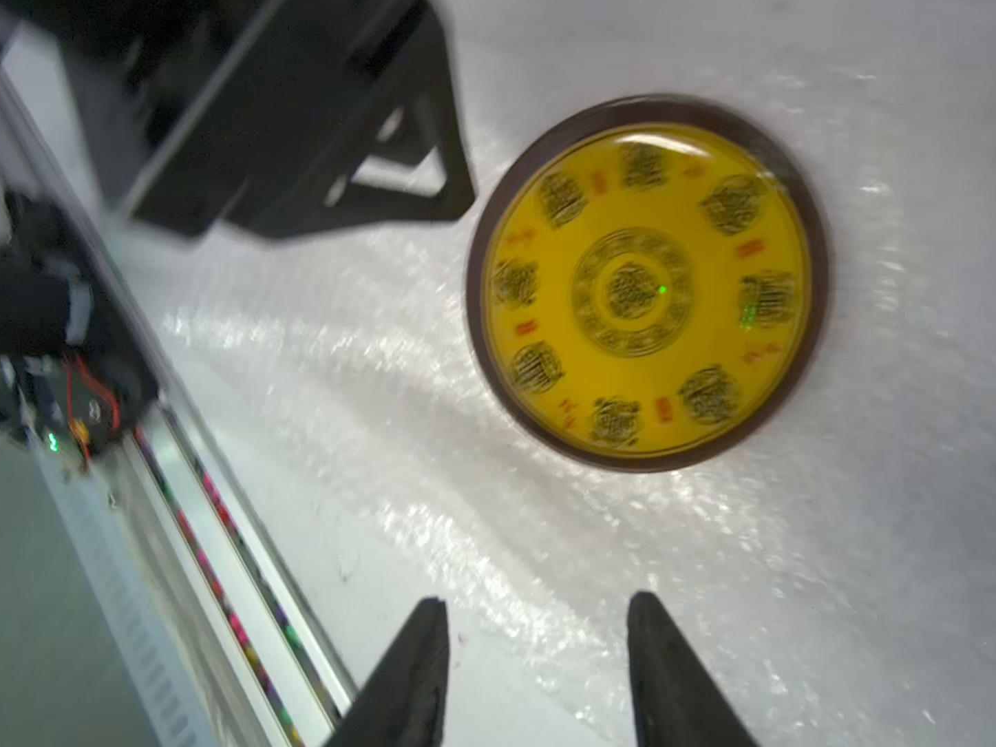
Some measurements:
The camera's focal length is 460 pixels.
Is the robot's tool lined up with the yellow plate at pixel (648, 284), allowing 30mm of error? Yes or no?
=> No.
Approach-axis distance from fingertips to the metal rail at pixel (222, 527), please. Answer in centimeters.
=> 15.4cm.
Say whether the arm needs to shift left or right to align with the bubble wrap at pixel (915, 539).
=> Right!
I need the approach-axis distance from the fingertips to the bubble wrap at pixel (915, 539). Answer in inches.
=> 2.7in from the fingertips.
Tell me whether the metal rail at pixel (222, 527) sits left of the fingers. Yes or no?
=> Yes.
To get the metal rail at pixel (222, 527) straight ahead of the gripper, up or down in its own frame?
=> Move the gripper down.
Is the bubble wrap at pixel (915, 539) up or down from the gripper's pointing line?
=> Shift down.
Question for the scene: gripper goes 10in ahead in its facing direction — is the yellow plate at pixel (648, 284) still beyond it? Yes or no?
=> No.
